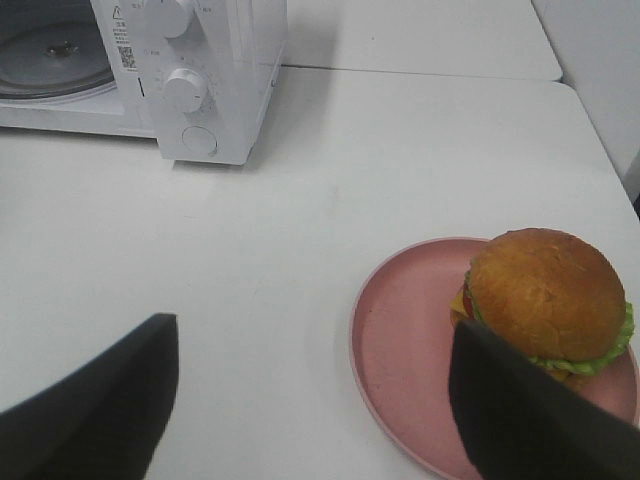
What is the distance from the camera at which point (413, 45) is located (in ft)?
2.386

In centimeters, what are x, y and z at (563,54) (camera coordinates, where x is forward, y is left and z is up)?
(70.5, -34.0, 23.2)

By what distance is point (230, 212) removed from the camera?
492 millimetres

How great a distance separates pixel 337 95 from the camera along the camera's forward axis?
2.089 ft

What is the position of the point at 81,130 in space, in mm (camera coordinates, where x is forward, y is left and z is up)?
(540, 256, 96)

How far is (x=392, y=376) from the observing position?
1.171 feet

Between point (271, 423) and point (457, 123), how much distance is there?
1.335 feet

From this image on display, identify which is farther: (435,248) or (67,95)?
(67,95)

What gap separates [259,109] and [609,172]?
15.05 inches

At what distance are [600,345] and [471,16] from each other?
636 mm

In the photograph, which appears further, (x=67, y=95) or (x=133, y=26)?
(x=67, y=95)

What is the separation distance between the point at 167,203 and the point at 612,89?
1.651ft

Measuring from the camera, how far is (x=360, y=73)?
675 millimetres

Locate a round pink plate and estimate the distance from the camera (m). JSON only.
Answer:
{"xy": [406, 340], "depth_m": 0.376}

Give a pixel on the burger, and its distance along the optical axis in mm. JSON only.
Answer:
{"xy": [544, 296], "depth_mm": 294}

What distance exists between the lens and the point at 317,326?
397 millimetres

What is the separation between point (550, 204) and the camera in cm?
49.9

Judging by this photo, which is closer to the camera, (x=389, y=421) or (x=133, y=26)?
(x=389, y=421)

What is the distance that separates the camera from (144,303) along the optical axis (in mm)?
417
